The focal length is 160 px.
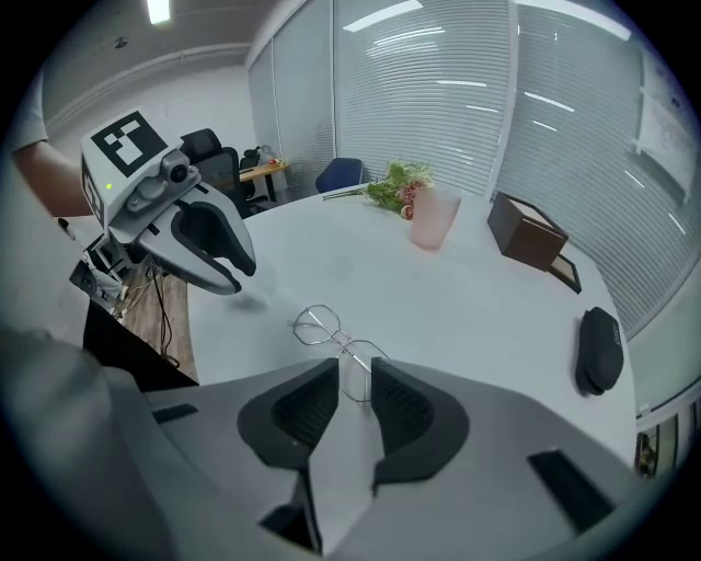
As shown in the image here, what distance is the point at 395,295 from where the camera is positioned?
217 mm

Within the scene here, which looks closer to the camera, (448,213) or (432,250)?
(448,213)

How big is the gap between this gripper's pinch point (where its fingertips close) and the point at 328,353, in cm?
6.2

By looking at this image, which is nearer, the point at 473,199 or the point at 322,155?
the point at 473,199

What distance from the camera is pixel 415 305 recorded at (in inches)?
8.03

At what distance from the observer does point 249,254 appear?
0.152m

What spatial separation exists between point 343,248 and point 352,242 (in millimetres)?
24

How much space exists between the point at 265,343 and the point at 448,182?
3.072 ft

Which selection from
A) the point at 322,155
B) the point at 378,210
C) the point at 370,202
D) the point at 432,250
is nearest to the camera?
the point at 432,250

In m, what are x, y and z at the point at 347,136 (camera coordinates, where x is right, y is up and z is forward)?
(-0.046, 0.999, 0.944)

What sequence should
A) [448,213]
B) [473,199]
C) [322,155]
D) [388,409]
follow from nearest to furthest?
[388,409] < [448,213] < [473,199] < [322,155]

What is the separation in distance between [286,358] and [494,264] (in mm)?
373

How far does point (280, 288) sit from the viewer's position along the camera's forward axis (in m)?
0.224

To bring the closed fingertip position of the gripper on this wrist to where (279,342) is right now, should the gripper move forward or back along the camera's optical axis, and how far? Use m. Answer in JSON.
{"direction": "forward", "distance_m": 0.060}

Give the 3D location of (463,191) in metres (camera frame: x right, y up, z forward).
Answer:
(0.519, 0.420, 0.648)

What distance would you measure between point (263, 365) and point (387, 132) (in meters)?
1.141

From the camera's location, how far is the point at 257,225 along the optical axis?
0.378m

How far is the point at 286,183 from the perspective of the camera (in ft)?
6.452

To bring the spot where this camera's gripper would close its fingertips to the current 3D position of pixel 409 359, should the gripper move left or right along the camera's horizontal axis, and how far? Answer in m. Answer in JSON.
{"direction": "right", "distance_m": 0.063}

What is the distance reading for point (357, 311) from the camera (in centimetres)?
19.8

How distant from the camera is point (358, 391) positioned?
0.442 ft

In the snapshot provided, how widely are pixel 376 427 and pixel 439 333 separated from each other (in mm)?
119

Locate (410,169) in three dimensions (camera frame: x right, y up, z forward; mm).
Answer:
(146, 289, 375)

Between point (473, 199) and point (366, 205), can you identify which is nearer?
point (366, 205)

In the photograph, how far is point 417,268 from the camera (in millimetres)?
254

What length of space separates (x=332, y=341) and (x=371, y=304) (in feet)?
0.222

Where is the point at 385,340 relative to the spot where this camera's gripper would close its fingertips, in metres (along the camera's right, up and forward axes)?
(0.040, -0.013, 0.065)
